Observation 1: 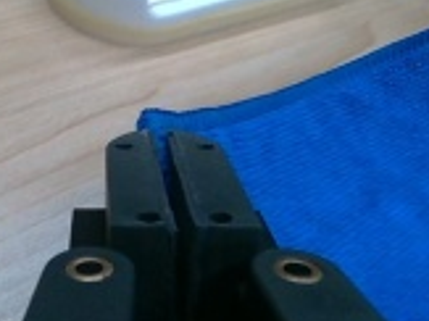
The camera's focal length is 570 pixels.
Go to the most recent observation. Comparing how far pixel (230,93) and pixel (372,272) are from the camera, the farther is pixel (230,93).
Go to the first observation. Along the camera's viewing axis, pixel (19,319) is fourteen centimetres out.
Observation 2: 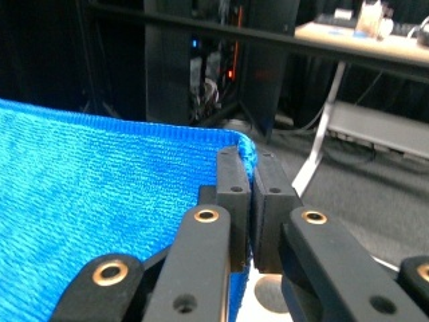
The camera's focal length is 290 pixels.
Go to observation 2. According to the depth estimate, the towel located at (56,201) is twenty centimetres from the camera.
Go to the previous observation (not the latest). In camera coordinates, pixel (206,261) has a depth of eight centimetres.
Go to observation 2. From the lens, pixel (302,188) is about one hundred forty centimetres away.
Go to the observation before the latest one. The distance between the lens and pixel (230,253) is eight centimetres.
